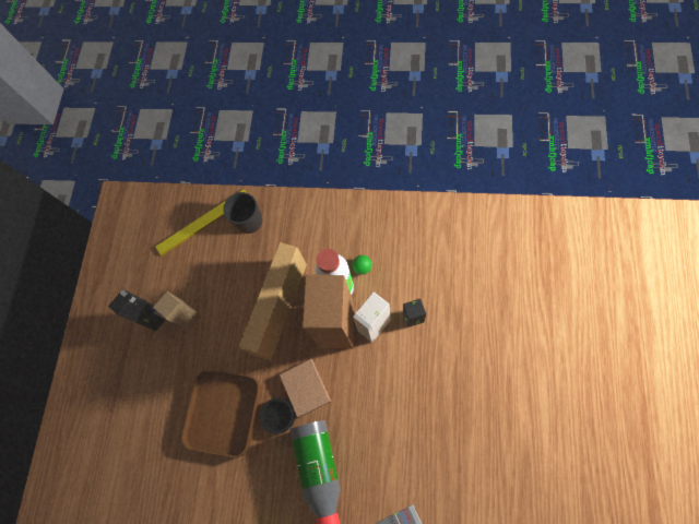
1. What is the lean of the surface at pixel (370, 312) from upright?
Approximately 90 deg
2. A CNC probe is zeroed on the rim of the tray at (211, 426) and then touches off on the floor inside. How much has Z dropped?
Approximately 17mm
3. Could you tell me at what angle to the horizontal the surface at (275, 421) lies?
Approximately 1 deg
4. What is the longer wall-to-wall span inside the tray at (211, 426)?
Approximately 110mm
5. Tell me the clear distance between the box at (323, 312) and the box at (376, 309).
Approximately 7mm
